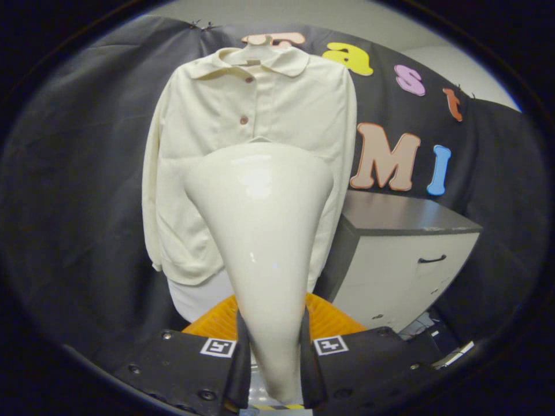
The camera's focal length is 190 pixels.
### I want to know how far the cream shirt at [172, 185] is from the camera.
about 0.318m

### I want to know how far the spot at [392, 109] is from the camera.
about 0.599m

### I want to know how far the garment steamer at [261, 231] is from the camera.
about 0.094m

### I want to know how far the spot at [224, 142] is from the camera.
about 0.303m

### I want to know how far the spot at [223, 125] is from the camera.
about 0.295m

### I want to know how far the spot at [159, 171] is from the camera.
about 0.315m

